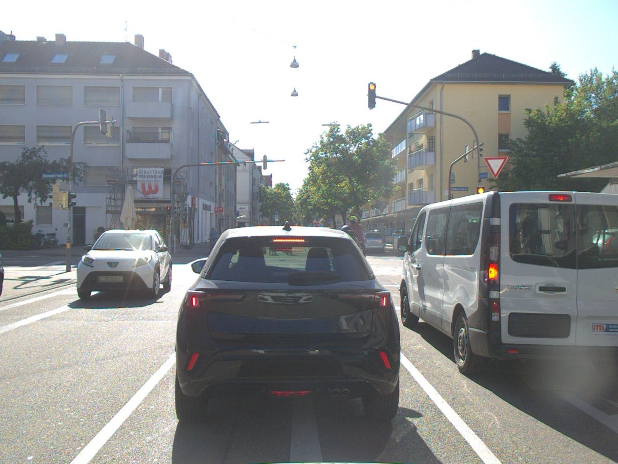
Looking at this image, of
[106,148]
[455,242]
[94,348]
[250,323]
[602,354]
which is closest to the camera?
[250,323]

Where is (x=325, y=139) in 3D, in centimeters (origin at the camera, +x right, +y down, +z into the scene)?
(150, -775, 5585)

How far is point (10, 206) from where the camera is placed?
46.6 meters

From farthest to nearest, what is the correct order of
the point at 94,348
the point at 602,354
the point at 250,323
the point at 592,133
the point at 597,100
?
the point at 597,100, the point at 592,133, the point at 94,348, the point at 602,354, the point at 250,323

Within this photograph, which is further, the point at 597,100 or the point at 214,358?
the point at 597,100

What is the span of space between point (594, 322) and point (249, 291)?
3754 millimetres

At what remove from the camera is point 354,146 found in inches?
2359

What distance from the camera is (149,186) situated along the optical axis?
4428 cm

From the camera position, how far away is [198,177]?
51.6m

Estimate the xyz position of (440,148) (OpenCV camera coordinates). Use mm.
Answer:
(9812, -5951, 47289)

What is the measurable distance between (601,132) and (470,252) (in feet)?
118

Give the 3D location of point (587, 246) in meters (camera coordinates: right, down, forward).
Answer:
(3.03, 0.16, 6.91)

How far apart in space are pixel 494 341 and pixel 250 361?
2737 millimetres

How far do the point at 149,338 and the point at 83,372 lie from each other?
2151 mm

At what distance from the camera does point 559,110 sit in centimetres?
3973

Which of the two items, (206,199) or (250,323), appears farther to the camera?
(206,199)

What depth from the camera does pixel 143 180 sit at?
44.2 metres

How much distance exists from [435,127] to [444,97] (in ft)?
7.18

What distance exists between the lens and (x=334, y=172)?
5499 centimetres

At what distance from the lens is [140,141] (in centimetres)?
4548

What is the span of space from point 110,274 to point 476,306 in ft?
31.6

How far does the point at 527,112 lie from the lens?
41.1 metres

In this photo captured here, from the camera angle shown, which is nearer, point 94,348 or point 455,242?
point 455,242
